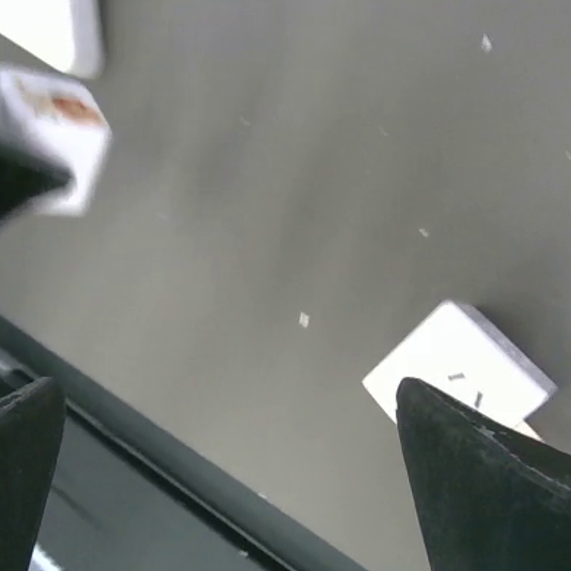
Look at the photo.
**Question:** How far must the end effector move forward until its tips are level with the white triangular socket strip at (34,0)?
**Answer:** About 41.0 centimetres.

**Question:** Side offset from my fingertips to the white triangular socket strip at (34,0)?
**Answer:** 16.5 centimetres to the left.

